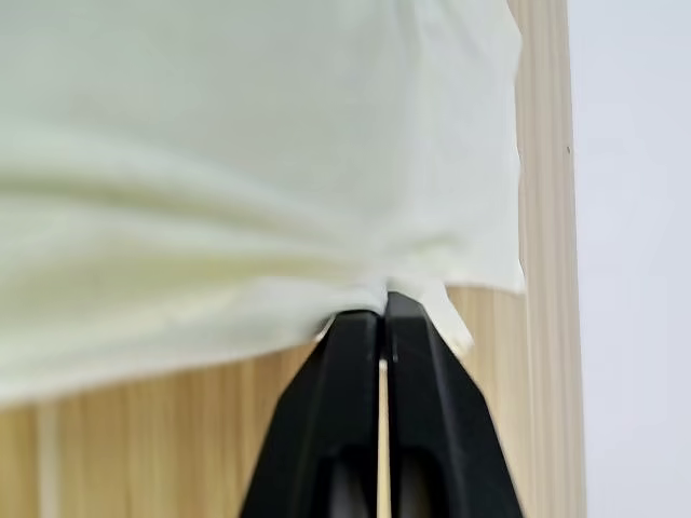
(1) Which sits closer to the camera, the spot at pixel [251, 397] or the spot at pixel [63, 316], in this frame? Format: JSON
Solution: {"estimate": "spot at pixel [63, 316]"}
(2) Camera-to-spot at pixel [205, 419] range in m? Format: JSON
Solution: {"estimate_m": 0.105}
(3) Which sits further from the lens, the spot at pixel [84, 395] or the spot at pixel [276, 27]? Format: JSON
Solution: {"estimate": "spot at pixel [276, 27]"}
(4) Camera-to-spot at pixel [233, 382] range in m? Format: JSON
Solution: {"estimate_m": 0.109}
